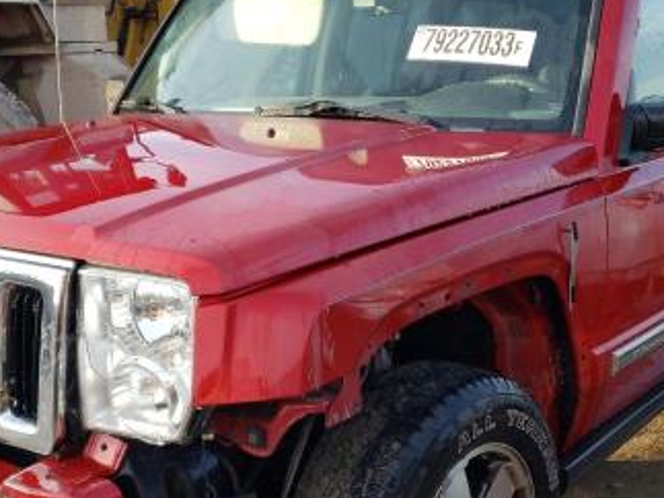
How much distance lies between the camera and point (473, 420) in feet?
8.34

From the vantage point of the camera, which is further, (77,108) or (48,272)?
(77,108)

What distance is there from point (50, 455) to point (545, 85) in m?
1.81

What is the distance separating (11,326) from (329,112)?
4.58ft

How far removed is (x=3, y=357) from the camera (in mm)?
2267

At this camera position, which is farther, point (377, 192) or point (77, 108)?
point (77, 108)

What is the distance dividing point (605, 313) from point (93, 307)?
1.64 m

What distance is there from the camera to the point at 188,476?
7.36 feet

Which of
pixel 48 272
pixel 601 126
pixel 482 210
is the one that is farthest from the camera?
pixel 601 126

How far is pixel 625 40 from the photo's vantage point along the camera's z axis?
3.24 metres

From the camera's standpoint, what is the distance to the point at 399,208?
2.44 metres

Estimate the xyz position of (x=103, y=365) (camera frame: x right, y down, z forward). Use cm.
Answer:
(-46, 24, 217)

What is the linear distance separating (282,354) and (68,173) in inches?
36.4

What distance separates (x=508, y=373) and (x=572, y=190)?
1.79ft

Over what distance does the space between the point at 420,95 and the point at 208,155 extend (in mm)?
780

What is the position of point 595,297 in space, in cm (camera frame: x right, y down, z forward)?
(75, 14, 311)

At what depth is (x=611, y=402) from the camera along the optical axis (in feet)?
11.3

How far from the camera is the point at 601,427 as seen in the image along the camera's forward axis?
3479mm

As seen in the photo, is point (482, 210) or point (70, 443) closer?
point (70, 443)

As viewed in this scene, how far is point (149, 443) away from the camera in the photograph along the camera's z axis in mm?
2163

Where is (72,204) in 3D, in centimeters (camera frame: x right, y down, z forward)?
(-58, -10, 240)

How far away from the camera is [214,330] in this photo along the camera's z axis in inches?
81.3

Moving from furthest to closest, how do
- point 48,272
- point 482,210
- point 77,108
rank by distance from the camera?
point 77,108
point 482,210
point 48,272
